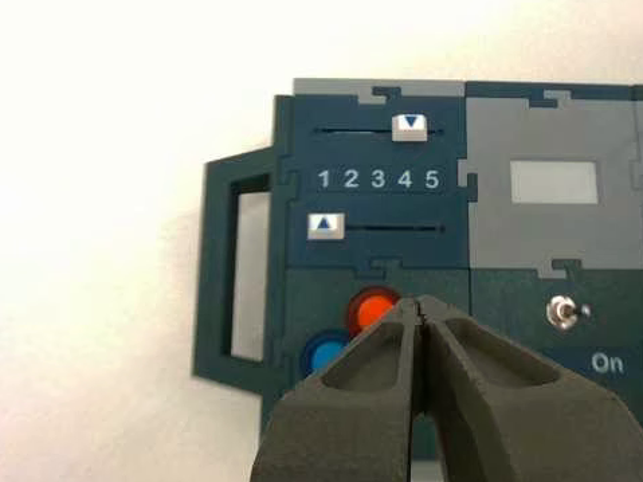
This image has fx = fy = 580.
Give the depth of pixel x=70, y=273 relative to the camera. Give it in metres.
about 0.416 metres
Give the depth of pixel x=106, y=215 relative to the camera. Give it in metres.
about 0.420 metres
Give the depth of pixel x=279, y=110 relative to the camera. Give it in metres.
about 0.332 metres
Give the depth of pixel x=126, y=437 relative to the camera. Give it in metres.
about 0.396 metres
Give the depth of pixel x=146, y=157 relative to the camera. Give it in metres.
about 0.425 metres
Give the depth of pixel x=222, y=286 relative to the camera. Give it in metres.
about 0.319 metres
